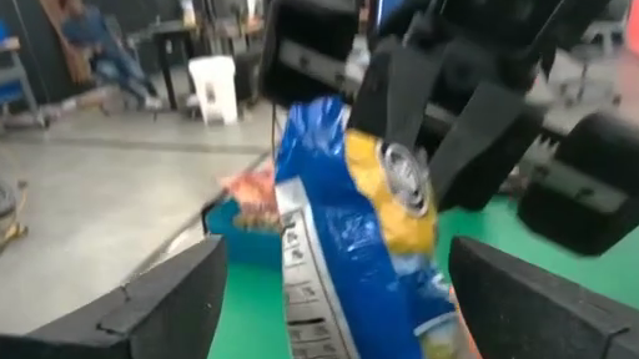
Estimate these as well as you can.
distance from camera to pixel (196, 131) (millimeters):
4005
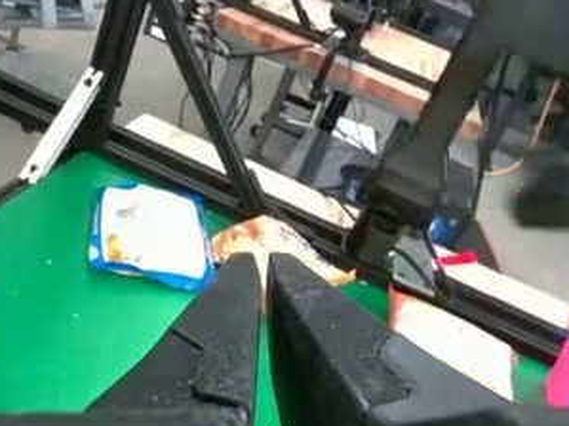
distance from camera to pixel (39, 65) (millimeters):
2610
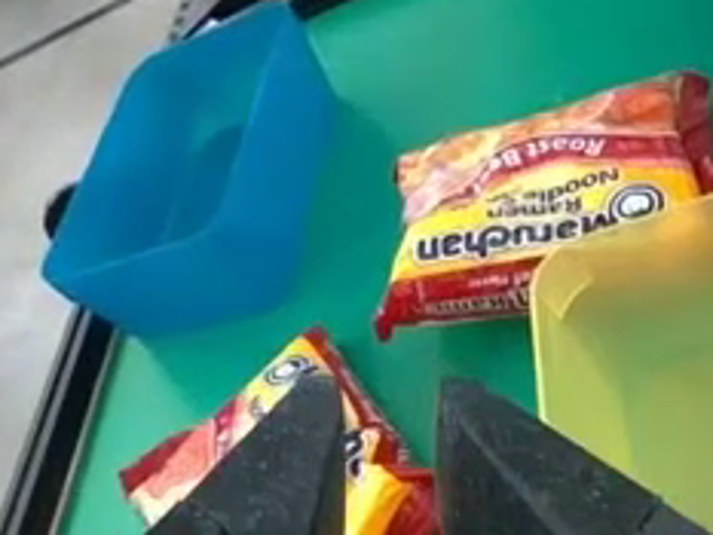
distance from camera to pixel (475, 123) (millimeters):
514
